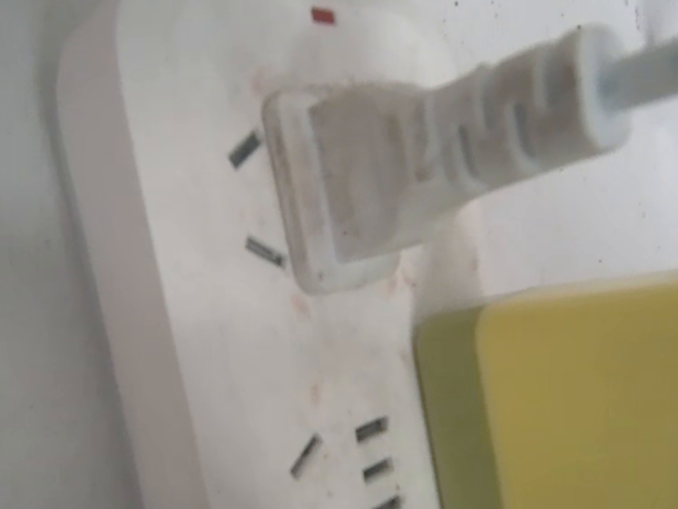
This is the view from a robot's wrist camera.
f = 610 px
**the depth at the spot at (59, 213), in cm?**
9.6

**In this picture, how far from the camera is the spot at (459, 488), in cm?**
12.6

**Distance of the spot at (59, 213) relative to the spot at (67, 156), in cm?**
0.9

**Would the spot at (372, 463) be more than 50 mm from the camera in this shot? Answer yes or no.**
yes

